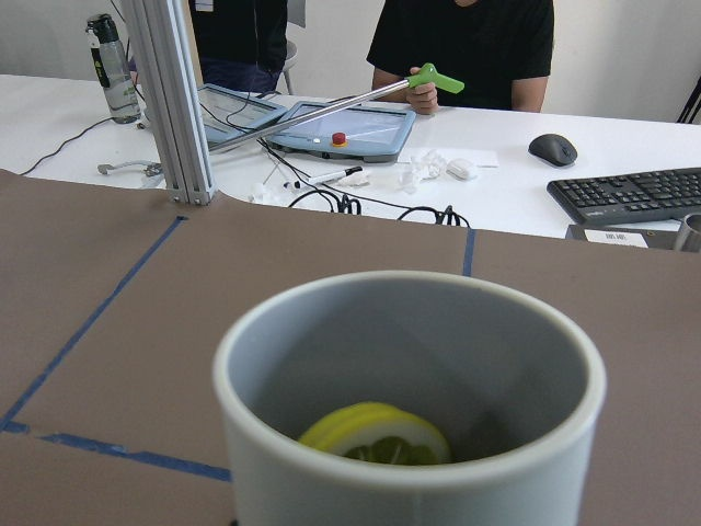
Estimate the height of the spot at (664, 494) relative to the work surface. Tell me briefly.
Its height is 0.00 m.
